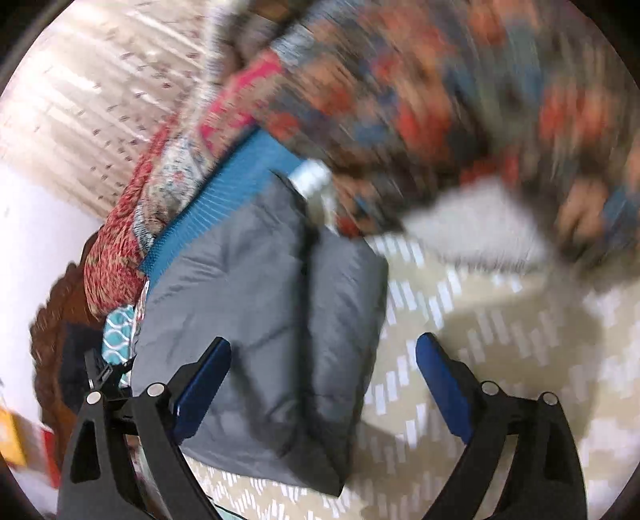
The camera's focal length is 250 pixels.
How far away does the spot at pixel (367, 311) sit from the point where this was shot, in mm? A rough figure will do. Write numbers in words.

one hundred twenty-four millimetres

how far away is the spot at pixel (367, 481) from the camera in this shot
Report lengths in mm. A rough figure will do. Write numbers in words.

ninety-one millimetres

What's the range from the camera to the spot at pixel (130, 151), in mm? A rough figure will do. Write numbers in words.

eight hundred ninety-eight millimetres

How far is it from the spot at pixel (130, 151) over to the spot at pixel (189, 162), in mm? A rough figure will do. Write numbers in words.

nine hundred ten millimetres

